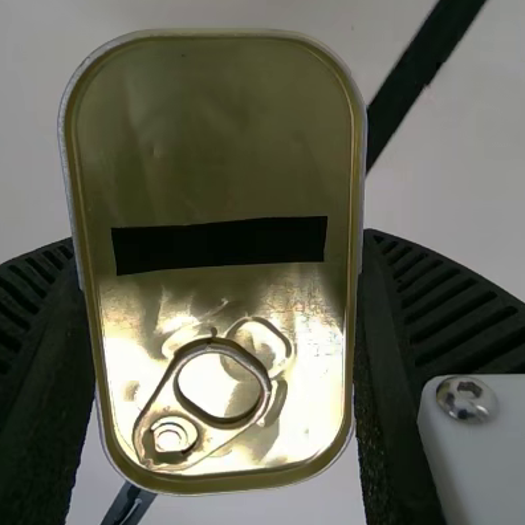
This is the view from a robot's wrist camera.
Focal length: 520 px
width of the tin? Approx. 2.2 in
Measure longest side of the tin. Approx. 3.7 in
